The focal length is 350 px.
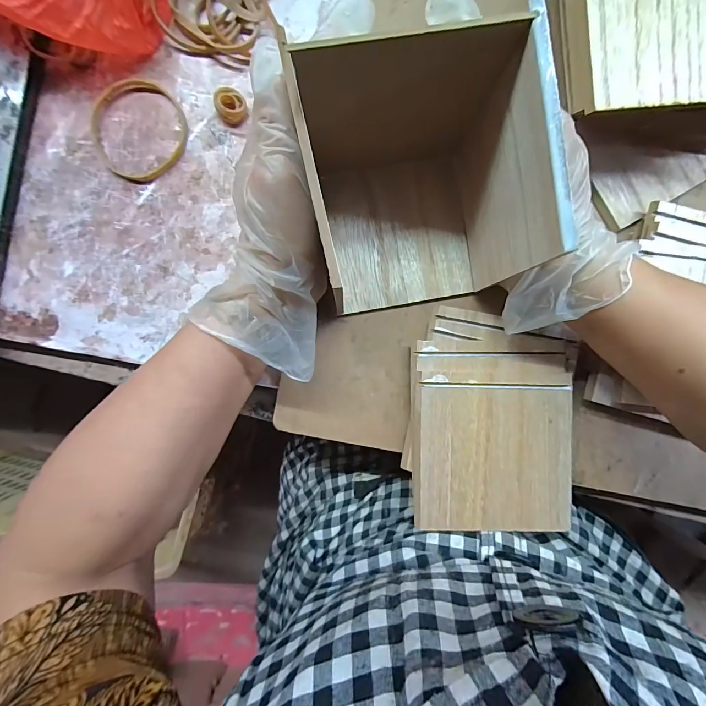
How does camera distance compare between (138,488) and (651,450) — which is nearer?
(138,488)

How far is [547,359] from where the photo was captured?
0.243m

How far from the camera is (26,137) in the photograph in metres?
0.243

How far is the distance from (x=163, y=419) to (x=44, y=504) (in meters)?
0.071

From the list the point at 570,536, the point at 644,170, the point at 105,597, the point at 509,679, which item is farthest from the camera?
the point at 570,536

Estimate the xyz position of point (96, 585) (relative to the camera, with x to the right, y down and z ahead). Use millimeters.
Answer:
(-128, 116, 178)

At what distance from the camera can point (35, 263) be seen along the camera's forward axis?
0.251m

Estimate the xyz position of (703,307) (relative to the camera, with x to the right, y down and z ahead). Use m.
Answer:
(0.168, -0.022, 0.166)

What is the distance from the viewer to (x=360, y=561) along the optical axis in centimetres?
24.0

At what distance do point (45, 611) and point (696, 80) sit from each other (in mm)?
429

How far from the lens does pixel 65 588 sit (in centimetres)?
17.1

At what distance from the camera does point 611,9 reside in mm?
191

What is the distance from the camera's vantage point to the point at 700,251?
228mm

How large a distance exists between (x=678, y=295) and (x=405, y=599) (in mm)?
199

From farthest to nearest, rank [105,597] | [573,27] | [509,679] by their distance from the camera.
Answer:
[573,27] > [105,597] > [509,679]

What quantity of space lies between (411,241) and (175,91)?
0.196 meters

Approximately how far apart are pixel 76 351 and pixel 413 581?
273mm

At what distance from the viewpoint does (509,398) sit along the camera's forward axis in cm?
23.9

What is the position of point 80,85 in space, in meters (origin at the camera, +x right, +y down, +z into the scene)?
(-0.198, -0.195, 0.249)

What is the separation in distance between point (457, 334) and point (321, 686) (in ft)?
0.650

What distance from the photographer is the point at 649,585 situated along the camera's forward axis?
282 millimetres

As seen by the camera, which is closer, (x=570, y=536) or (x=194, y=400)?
(x=194, y=400)

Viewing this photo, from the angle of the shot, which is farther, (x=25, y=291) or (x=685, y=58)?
(x=25, y=291)
